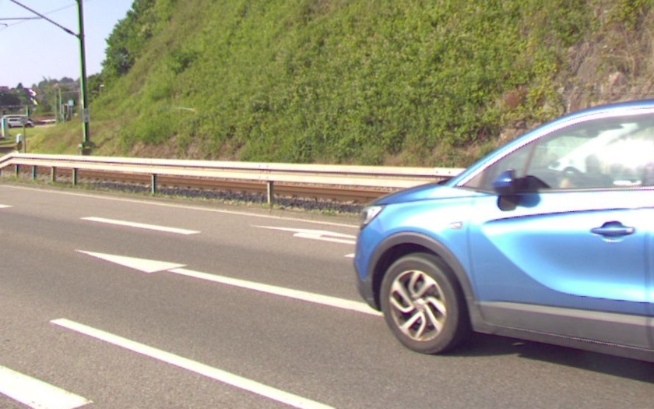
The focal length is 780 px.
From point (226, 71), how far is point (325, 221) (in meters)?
21.6

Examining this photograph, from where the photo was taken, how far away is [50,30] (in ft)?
111

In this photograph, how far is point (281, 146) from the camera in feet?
77.8

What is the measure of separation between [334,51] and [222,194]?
8166 mm

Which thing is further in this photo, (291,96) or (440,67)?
(291,96)

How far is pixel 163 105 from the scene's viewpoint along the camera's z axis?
35162 millimetres

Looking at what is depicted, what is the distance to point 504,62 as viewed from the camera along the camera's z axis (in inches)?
742

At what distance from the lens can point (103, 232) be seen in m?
11.5

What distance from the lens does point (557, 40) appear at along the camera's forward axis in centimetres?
1768

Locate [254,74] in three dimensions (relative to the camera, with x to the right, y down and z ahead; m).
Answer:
(-2.78, -4.82, 29.37)

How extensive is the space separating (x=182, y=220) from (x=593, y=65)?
30.3 feet

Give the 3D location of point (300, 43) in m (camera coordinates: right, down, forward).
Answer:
(-0.90, -5.41, 26.40)

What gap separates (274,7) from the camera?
3399 centimetres

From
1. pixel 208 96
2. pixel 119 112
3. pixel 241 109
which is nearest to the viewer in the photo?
pixel 241 109

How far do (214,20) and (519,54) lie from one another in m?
25.5

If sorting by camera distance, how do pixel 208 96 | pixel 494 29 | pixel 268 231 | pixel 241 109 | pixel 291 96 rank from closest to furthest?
pixel 268 231 → pixel 494 29 → pixel 291 96 → pixel 241 109 → pixel 208 96

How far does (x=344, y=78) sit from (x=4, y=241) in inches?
542

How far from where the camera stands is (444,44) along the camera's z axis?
20.2 meters

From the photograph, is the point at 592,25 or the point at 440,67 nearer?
the point at 592,25

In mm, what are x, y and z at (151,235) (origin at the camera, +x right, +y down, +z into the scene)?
(-2470, 418, 10996)

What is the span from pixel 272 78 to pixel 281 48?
10.3 feet

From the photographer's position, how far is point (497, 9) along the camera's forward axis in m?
19.9

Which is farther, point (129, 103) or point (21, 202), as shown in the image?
point (129, 103)
